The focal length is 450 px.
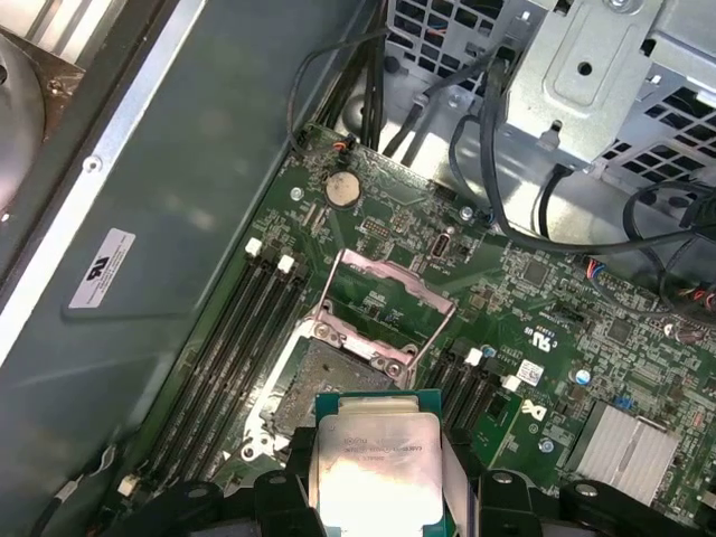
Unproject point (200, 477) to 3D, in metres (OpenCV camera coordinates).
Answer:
(-0.088, 0.117, 0.252)

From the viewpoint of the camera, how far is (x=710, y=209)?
0.20 metres

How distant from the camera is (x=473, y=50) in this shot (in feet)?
0.77

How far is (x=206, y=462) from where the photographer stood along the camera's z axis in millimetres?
253

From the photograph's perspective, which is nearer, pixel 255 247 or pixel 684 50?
pixel 684 50

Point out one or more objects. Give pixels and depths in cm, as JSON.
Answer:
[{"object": "cpu cover", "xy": [393, 276], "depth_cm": 26.0}]

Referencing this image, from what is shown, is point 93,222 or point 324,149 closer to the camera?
point 93,222

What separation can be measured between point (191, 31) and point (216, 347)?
0.18 meters

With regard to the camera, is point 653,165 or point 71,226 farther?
point 653,165

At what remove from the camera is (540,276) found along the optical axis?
0.26 metres

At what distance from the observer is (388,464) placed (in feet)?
0.50

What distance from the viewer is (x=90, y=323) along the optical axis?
0.16 m

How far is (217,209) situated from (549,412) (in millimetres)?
214

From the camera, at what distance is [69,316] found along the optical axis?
0.481ft

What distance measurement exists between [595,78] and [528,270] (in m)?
0.11

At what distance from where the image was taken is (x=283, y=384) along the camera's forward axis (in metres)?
0.26

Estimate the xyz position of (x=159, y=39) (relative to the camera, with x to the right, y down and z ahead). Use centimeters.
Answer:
(-5.2, -6.2, 11.6)

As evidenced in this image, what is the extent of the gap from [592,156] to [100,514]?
316mm
